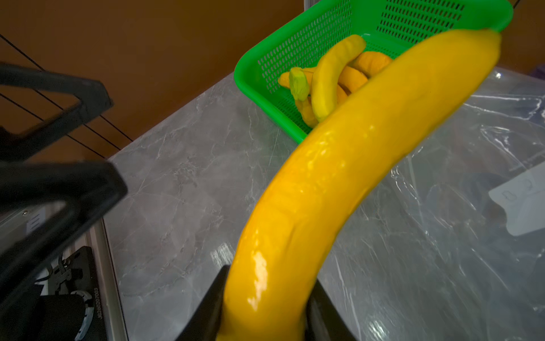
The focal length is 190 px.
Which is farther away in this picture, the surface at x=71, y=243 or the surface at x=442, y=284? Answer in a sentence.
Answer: Of the surface at x=71, y=243 and the surface at x=442, y=284, the camera is farther from the surface at x=442, y=284.
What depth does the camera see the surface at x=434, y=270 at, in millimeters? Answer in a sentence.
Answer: From the lens, the surface at x=434, y=270 is about 227 mm away.
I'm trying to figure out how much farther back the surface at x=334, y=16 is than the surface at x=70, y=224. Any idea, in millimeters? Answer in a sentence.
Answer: The extra depth of the surface at x=334, y=16 over the surface at x=70, y=224 is 334 mm.
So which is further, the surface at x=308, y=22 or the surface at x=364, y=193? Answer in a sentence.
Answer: Between the surface at x=308, y=22 and the surface at x=364, y=193, the object deeper in the scene is the surface at x=308, y=22.
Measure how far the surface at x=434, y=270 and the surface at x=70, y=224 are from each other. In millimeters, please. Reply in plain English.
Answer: Straight-line distance, the surface at x=434, y=270 to the surface at x=70, y=224: 329 mm.
